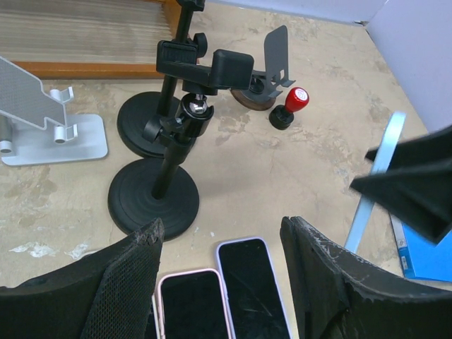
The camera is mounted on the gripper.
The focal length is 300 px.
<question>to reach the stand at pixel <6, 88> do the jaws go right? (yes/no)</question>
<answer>no</answer>
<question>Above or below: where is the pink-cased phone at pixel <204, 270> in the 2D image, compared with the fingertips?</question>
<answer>below</answer>
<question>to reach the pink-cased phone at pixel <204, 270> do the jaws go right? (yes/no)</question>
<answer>no</answer>
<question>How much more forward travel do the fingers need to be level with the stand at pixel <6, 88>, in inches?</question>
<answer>6.3in</answer>
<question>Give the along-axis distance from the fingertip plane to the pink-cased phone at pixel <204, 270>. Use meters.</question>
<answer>0.079m</answer>
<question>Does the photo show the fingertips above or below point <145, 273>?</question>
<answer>above</answer>
